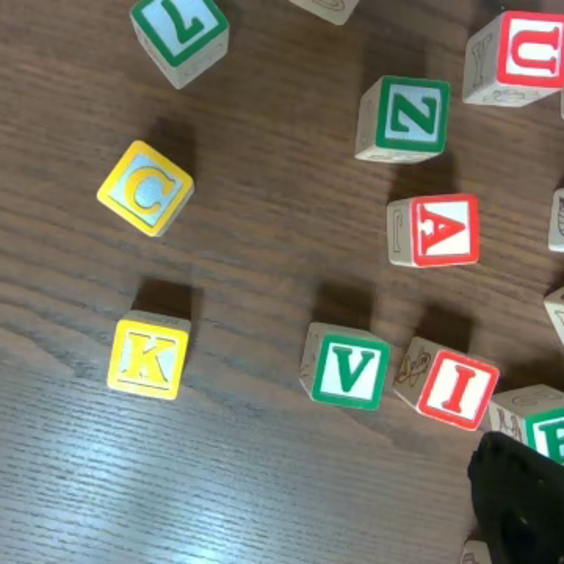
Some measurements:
If someone looked at this image through the back of the sheet, on which side of the yellow-faced cube at x=146, y=190 would they see the red-faced cube at x=517, y=49, right or left?
A) left
B) right
-> A
If the next step is grabbing the red-faced cube at x=517, y=49, which way, right or left in the camera image, should the gripper head?
A) right
B) left
-> A
